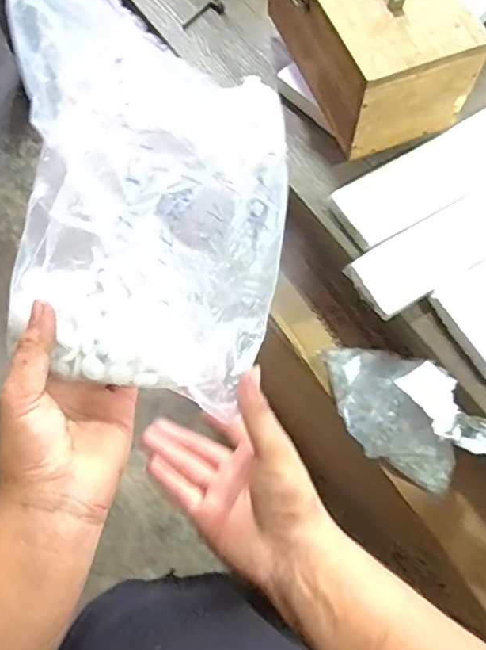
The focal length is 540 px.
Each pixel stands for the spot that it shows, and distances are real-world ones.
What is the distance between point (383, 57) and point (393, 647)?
64.5 centimetres

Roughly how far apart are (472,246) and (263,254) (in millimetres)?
459

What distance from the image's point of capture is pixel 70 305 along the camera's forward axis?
1.221ft

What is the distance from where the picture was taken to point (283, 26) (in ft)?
2.81

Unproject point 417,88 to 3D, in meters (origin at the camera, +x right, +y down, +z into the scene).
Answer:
(0.235, -0.319, 0.720)

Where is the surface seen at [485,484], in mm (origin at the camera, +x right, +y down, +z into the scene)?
(352, 230, 817)

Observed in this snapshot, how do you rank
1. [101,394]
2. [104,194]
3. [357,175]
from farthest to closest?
1. [357,175]
2. [101,394]
3. [104,194]

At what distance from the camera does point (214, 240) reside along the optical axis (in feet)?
1.37

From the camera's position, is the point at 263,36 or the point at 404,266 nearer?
the point at 404,266

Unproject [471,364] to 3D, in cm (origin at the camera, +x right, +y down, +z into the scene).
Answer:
(30.8, 5.2, 74.6)

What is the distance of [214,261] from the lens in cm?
42.5

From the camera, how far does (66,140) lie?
348mm

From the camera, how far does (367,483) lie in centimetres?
127.6

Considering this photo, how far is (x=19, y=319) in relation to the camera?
36.8cm

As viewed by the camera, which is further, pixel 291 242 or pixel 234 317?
pixel 291 242

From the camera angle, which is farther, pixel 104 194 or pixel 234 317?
pixel 234 317

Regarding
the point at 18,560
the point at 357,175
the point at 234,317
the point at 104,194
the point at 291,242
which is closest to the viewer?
the point at 18,560

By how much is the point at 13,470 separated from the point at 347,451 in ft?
3.60

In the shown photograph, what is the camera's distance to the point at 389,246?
0.78 m

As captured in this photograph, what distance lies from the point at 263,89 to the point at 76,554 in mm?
360

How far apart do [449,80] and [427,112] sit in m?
0.06

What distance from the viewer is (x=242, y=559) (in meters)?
0.39

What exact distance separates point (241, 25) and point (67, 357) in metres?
0.84
